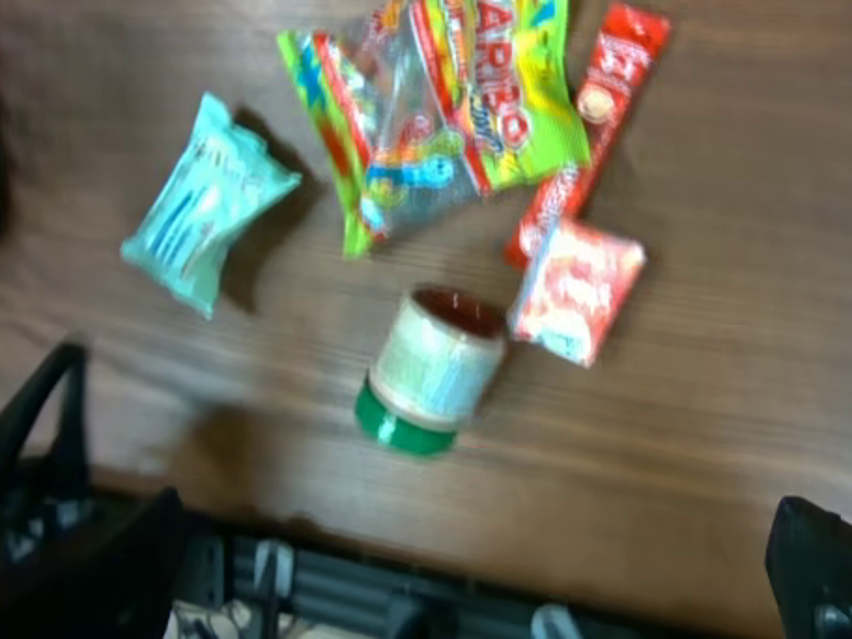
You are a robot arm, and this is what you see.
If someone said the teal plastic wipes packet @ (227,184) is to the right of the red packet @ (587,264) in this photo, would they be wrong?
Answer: yes
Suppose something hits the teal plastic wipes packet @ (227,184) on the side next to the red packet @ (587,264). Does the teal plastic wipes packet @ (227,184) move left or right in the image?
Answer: left
